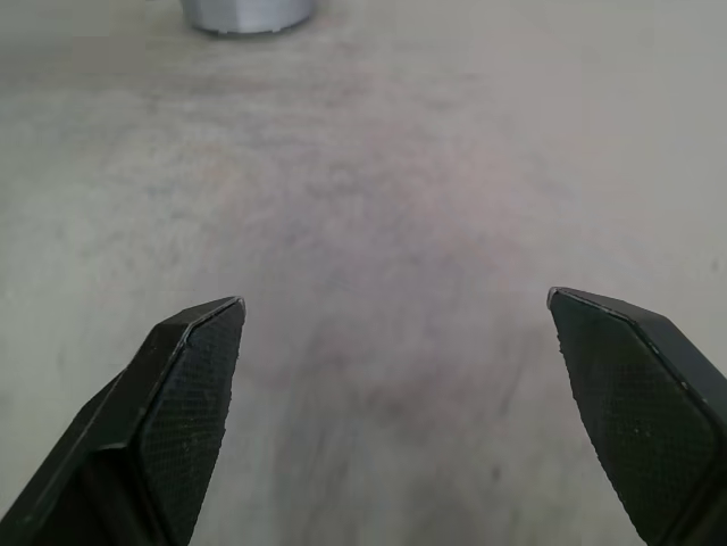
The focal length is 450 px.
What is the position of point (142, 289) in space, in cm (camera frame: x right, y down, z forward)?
(-7.7, 0.6, 15.9)

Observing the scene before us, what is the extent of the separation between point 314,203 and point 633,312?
0.132 metres

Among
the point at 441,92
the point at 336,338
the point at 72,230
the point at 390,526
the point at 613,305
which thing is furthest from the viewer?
the point at 441,92

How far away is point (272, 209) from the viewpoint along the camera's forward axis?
184 millimetres

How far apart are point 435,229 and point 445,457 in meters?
0.086

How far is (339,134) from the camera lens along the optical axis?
0.215 meters

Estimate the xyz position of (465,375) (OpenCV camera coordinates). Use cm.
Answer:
(3.1, 3.1, 13.4)

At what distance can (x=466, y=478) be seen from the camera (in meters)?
0.115

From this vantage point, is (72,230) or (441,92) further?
(441,92)

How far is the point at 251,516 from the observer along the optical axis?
0.110m

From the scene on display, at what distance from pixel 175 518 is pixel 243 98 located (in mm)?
221

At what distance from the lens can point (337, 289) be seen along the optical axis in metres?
0.157

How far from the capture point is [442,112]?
0.226m

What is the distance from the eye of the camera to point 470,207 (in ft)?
0.593

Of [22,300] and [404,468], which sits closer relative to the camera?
[404,468]

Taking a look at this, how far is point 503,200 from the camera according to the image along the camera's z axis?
7.20 inches

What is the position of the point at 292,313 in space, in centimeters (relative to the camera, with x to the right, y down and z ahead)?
(-2.2, 1.3, 15.0)

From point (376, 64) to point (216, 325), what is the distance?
22.4 centimetres

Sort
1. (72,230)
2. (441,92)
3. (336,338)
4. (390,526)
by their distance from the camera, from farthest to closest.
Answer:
1. (441,92)
2. (72,230)
3. (336,338)
4. (390,526)

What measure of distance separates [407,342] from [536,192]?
91 mm

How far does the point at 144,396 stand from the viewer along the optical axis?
0.061m

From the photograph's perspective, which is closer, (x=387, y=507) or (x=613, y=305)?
(x=613, y=305)

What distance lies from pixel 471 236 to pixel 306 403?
0.287 ft
